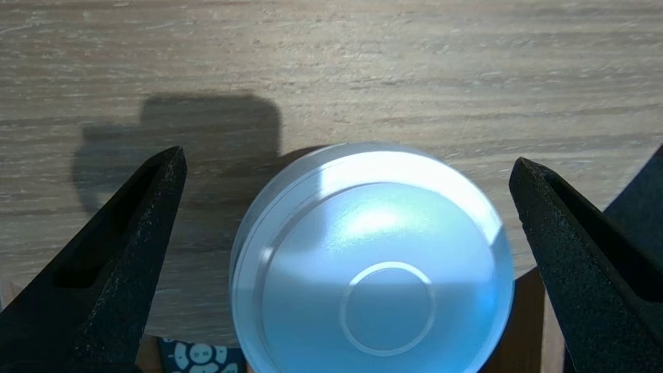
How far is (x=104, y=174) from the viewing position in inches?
5.82

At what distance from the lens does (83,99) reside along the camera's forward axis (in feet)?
0.469

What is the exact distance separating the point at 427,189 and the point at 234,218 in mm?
80

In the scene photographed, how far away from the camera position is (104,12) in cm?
13.9

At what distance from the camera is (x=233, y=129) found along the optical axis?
0.501ft

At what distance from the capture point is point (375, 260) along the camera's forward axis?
0.106 meters

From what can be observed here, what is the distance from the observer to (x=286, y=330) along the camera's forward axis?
10.7cm

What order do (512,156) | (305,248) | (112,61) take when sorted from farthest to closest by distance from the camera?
(512,156) > (112,61) > (305,248)

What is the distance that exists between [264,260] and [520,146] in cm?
11.7

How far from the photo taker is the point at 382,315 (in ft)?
0.354

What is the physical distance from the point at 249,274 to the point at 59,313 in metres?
0.046

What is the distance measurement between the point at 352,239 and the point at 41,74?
119 mm

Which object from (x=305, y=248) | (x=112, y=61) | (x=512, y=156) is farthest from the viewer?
(x=512, y=156)

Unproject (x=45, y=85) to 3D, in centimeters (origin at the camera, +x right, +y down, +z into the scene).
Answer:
(-9.7, -3.4, 14.0)

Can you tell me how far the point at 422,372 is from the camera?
0.113 metres

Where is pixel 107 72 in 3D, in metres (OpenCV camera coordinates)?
(-0.076, -0.039, 0.143)

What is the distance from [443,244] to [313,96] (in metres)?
0.075

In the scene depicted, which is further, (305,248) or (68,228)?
(68,228)

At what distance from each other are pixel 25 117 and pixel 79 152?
0.80 inches

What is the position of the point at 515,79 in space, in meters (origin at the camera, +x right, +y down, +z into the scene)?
(0.071, -0.041, 0.166)

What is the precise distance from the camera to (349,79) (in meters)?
0.156

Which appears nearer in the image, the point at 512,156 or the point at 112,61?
the point at 112,61

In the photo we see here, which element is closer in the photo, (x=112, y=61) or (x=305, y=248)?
(x=305, y=248)
